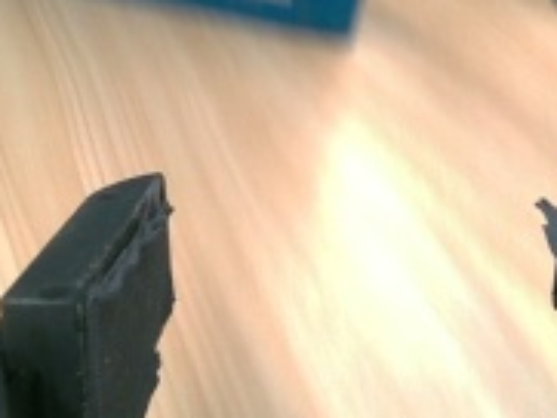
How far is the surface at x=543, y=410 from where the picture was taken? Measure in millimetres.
158
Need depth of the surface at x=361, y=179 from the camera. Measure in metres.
0.191
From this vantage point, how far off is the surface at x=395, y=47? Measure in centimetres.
22.3
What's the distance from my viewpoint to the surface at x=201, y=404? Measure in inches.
6.0
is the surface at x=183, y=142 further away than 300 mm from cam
no
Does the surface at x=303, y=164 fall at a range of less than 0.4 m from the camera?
yes
